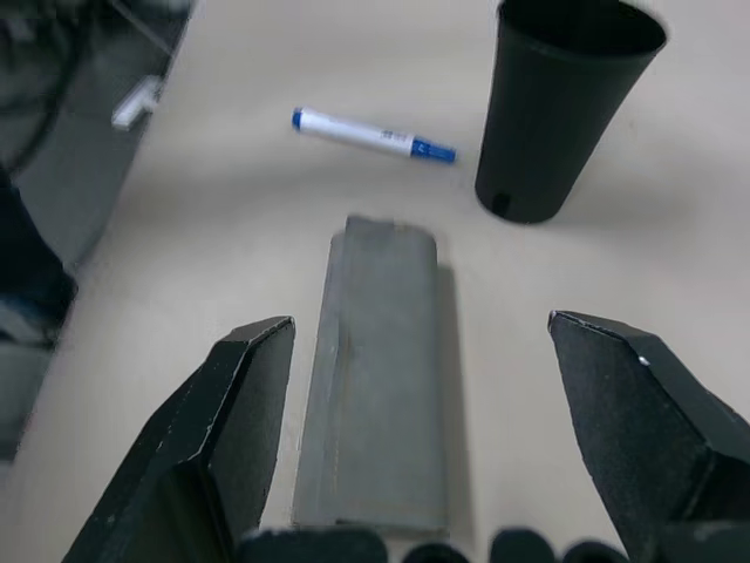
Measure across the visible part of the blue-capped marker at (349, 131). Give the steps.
Real size: about 12.5 cm
Edge pixels: (292, 117), (454, 157)
Apparent size = sqrt((454 - 292)^2 + (157 - 117)^2) = 167 px
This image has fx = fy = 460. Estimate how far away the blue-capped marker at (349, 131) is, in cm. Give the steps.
Distance = focal length * real size / apparent size = 460 * 12.5 / 167 = 34.4 cm
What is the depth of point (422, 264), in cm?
23.1
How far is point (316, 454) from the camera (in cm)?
17.7
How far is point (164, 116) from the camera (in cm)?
35.7
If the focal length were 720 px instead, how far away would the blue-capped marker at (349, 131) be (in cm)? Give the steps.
Distance = focal length * real size / apparent size = 720 * 12.5 / 167 = 53.9 cm
